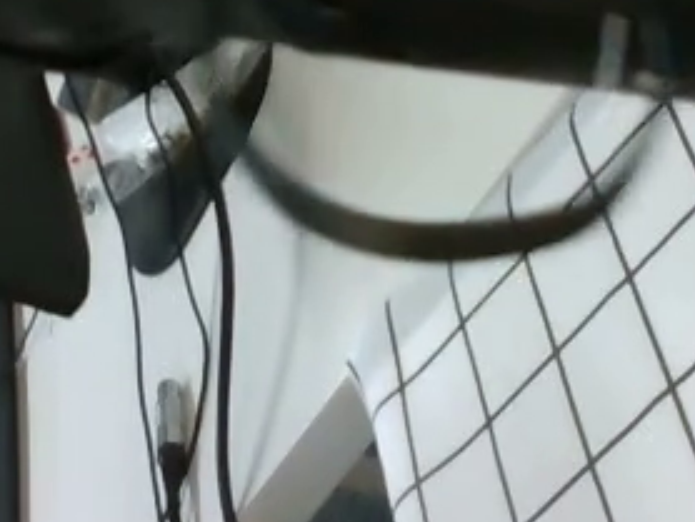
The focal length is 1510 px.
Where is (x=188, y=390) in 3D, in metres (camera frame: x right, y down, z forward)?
(-0.085, 0.070, 0.811)

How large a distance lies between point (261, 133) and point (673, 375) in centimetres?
40.4

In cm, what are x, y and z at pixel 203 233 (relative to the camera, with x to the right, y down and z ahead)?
(-8.1, -1.6, 85.9)

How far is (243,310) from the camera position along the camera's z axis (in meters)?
0.77

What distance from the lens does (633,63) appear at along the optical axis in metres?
0.20

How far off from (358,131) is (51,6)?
502 mm

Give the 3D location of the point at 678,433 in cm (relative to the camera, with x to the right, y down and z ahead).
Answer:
(10.1, 5.2, 45.9)

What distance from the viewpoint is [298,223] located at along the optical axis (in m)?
0.74

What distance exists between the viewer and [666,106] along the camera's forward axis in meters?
0.52

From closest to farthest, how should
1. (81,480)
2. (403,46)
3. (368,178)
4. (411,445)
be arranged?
(403,46) → (411,445) → (368,178) → (81,480)

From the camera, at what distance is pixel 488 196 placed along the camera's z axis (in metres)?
0.60

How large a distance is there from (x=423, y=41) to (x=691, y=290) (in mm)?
286

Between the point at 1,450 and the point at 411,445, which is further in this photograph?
the point at 1,450

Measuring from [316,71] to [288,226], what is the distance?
87 mm

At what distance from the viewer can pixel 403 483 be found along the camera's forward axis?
58.3 cm

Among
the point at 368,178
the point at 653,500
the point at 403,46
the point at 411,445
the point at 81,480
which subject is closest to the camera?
the point at 403,46

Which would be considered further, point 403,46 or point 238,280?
point 238,280

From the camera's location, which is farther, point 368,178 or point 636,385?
point 368,178

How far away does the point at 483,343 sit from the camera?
0.57m

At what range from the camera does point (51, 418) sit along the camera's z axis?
1008 mm

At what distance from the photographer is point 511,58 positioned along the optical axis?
0.21 metres

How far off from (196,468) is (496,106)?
271 mm

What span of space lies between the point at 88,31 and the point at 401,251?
42.7 centimetres
